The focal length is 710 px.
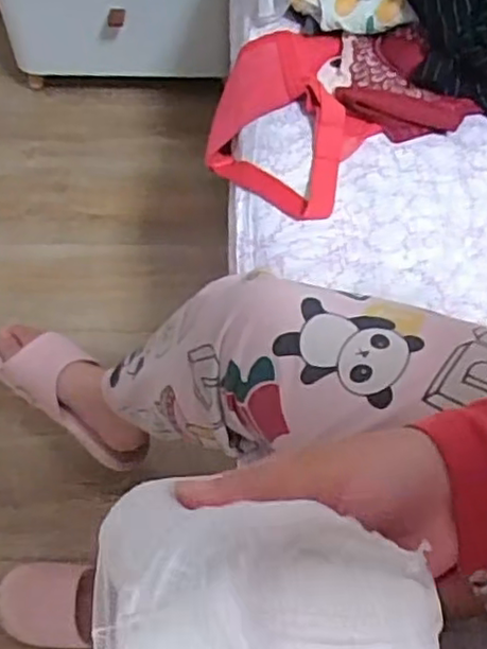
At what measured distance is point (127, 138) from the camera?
1.259 m

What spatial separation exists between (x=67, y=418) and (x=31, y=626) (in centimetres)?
24.1

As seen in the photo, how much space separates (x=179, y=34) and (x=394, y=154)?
63.6cm

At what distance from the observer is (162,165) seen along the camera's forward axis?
1.238 meters

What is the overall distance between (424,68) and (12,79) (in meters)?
0.857

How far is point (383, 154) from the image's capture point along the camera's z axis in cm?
71.1

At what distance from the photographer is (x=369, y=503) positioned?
10.01 inches

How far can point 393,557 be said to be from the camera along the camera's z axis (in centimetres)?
23.7

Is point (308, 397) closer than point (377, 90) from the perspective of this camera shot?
Yes

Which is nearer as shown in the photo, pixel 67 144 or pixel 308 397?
pixel 308 397

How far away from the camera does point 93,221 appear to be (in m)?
1.173

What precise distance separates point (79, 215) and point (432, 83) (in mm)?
650

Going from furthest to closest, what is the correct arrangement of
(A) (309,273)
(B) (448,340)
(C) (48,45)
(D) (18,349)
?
(C) (48,45), (D) (18,349), (A) (309,273), (B) (448,340)

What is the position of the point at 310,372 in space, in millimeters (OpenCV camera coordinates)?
(43, 31, 454)

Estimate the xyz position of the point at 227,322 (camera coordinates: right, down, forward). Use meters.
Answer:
(-0.011, -0.001, 0.494)

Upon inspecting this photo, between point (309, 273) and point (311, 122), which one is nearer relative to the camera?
point (309, 273)

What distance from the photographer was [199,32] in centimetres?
118.6

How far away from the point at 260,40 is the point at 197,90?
0.506m

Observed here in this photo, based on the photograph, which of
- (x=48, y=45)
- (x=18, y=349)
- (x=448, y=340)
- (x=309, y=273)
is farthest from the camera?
(x=48, y=45)

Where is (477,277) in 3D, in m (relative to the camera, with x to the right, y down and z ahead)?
(0.214, -0.043, 0.638)

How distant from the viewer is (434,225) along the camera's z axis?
666 mm

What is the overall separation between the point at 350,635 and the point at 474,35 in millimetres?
660

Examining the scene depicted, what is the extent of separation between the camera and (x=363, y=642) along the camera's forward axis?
0.210m
